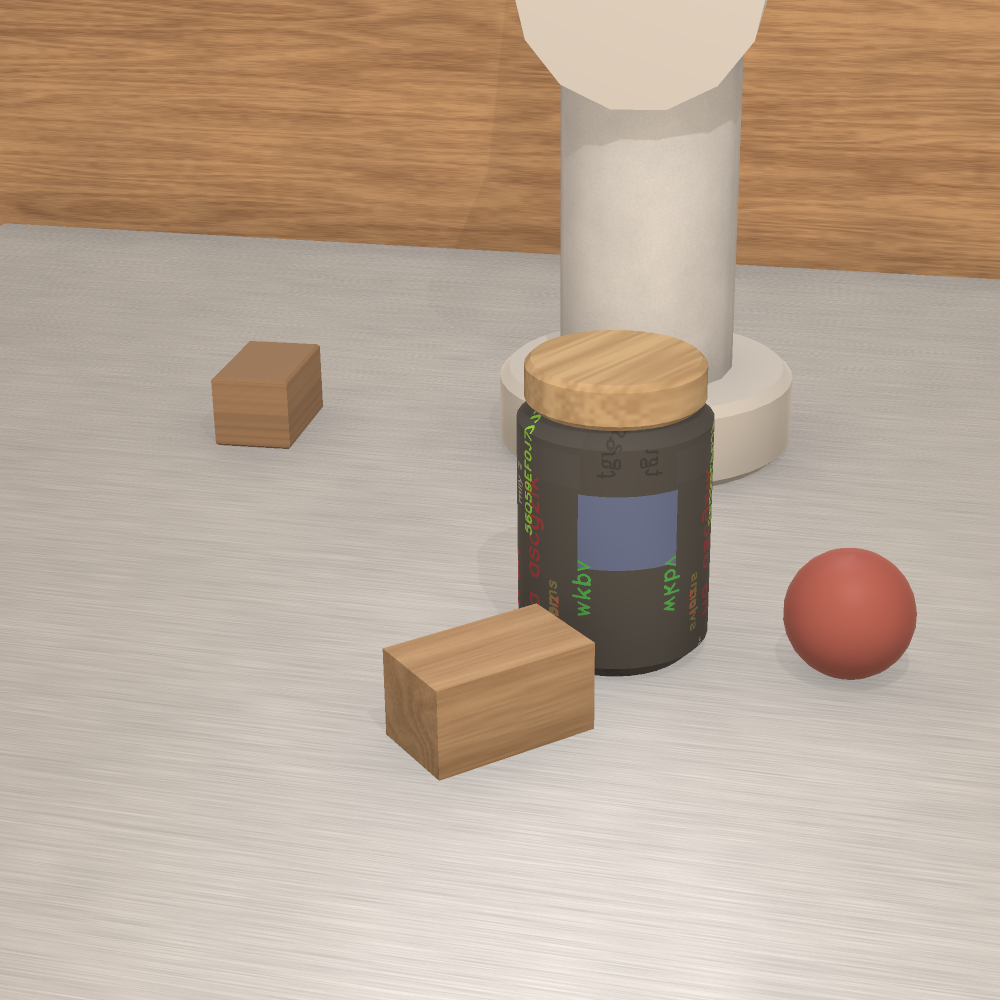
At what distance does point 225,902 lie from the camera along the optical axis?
50.4 cm

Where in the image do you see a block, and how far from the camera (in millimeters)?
[488,690], 558 millimeters

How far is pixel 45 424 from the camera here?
0.842 m

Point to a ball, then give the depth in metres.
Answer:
[849, 613], 0.590 metres

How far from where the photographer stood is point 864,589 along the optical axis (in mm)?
591

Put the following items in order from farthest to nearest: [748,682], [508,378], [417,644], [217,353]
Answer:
[217,353] > [508,378] > [748,682] > [417,644]

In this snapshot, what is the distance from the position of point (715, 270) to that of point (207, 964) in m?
0.386

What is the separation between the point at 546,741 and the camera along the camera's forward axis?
0.578 m

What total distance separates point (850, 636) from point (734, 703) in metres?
0.043

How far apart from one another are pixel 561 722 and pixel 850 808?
0.302 ft

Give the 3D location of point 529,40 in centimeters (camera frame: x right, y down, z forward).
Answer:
(1.1, -17.3, 70.5)

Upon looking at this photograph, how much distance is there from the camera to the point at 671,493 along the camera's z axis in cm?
59.0

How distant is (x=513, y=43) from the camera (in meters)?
1.047

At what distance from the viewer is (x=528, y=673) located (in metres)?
0.565

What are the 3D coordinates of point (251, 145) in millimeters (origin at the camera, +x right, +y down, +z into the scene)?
(-147, -210, 1109)

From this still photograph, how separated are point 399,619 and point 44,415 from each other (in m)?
0.271

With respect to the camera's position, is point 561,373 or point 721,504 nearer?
point 561,373

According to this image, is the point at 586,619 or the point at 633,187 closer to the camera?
the point at 586,619

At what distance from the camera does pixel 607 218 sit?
74.5cm
